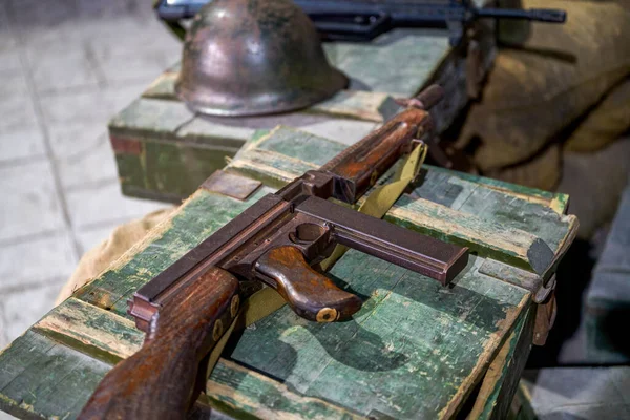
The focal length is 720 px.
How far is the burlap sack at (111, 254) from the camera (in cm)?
197.6
